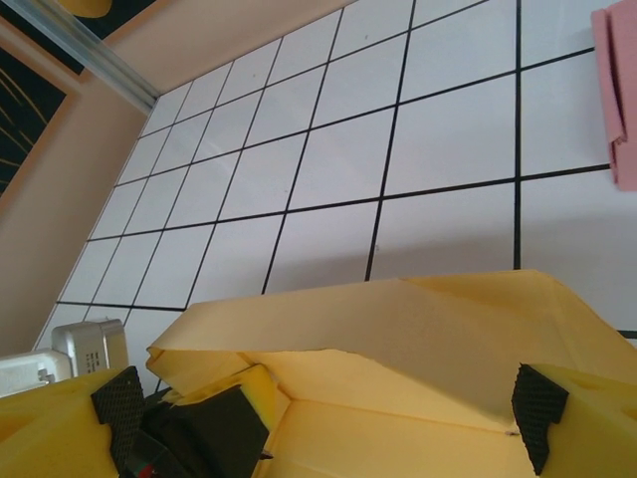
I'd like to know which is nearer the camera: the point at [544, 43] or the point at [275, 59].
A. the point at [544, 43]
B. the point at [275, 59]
A

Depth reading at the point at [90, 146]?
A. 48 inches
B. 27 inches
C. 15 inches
B

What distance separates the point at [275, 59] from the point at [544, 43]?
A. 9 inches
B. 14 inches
B

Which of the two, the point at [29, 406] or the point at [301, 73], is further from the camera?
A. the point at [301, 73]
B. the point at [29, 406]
A

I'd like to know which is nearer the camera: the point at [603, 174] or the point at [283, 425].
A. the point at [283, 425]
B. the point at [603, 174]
B

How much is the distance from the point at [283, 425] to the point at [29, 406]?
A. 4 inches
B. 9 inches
B

